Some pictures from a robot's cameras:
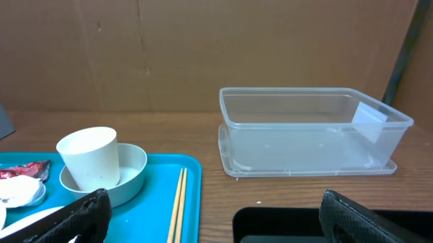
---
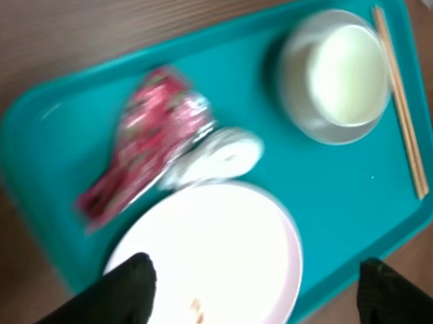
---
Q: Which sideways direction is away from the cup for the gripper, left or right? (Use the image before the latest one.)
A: right
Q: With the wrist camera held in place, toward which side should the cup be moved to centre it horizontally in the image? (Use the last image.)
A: left
